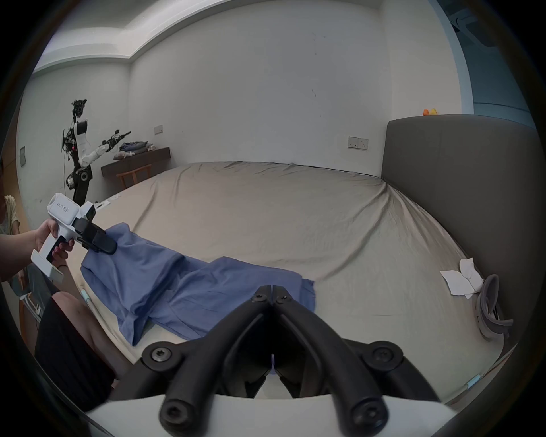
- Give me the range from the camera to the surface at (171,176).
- 1122 millimetres
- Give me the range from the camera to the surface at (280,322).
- 74 millimetres
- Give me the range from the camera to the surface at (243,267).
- 304 millimetres
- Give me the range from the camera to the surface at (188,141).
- 1481 millimetres
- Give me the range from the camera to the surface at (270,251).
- 385 millimetres
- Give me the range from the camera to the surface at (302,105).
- 1112 millimetres
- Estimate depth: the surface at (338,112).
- 1064 millimetres
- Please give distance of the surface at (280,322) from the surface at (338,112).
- 1455 millimetres
